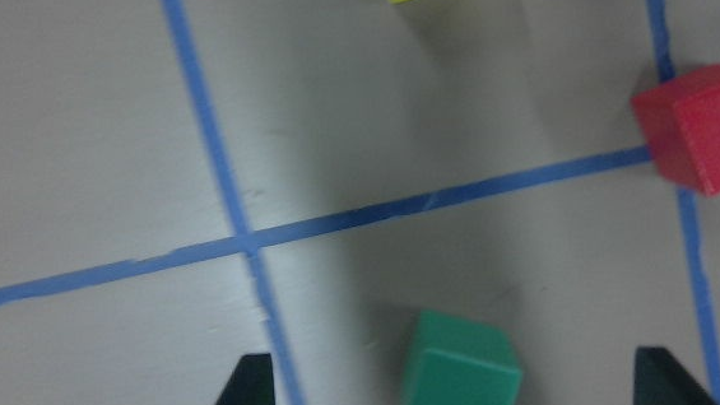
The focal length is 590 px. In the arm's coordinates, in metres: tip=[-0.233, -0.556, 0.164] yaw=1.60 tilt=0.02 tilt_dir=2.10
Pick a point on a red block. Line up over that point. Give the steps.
Red block: pixel (715, 124)
Where the gripper would land: (422, 226)
Error right in the image ~ 0.132 m
Error up in the image ~ 0.056 m
Image right, in the arm's axes = (cos(yaw), sin(yaw)) = (cos(1.60), sin(1.60)) = (-0.029, 1.000)
Image up, in the arm's axes = (-sin(yaw), cos(yaw)) = (-1.000, -0.029)
Move = error right * image right + error up * image up = 0.132 * (-0.029, 1.000) + 0.056 * (-1.000, -0.029) = (-0.060, 0.130) m
Target = tip + move = (-0.233, -0.556) + (-0.060, 0.130) = (-0.293, -0.426) m
Distance to move = sqrt((-0.060)**2 + 0.130**2) = 0.143 m
Lined up before the move (within 0.02 m)? 0.143 >= 0.02, so no
